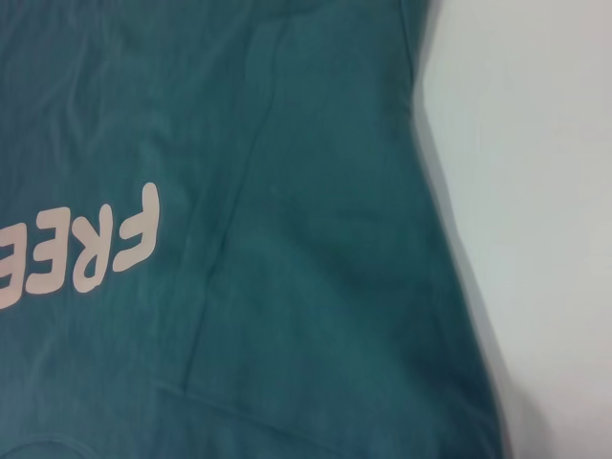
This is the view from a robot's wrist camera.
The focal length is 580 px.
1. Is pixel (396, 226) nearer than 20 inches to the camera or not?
yes
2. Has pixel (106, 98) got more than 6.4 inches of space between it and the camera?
yes
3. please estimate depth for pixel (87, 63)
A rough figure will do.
14 inches
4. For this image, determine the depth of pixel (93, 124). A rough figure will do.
14 inches
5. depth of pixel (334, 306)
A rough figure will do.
9 inches
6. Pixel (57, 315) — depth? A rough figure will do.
13 inches
